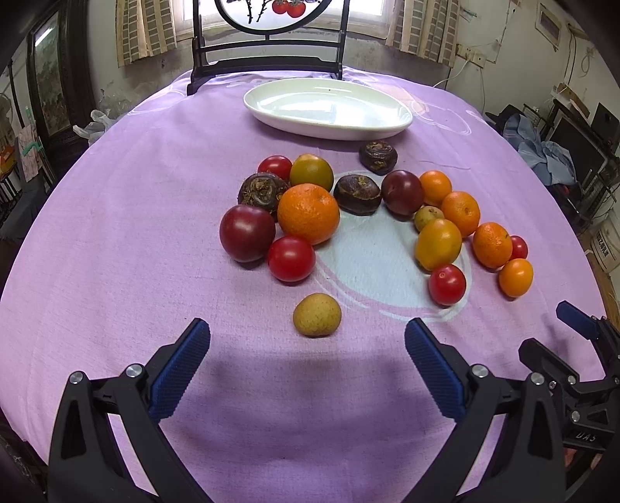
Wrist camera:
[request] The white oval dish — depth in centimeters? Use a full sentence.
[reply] The distance from the camera to the white oval dish is 33.4 centimeters.
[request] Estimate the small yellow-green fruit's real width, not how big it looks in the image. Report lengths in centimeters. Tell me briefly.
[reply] In reality, the small yellow-green fruit is 2.9 centimeters wide.
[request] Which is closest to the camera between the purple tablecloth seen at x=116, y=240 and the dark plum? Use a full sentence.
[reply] Of the dark plum and the purple tablecloth, the one nearer the lens is the dark plum.
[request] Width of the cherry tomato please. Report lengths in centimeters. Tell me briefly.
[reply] Edge to edge, the cherry tomato spans 3.1 centimeters.
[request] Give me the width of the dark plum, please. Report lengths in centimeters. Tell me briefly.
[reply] The estimated width of the dark plum is 3.6 centimeters.
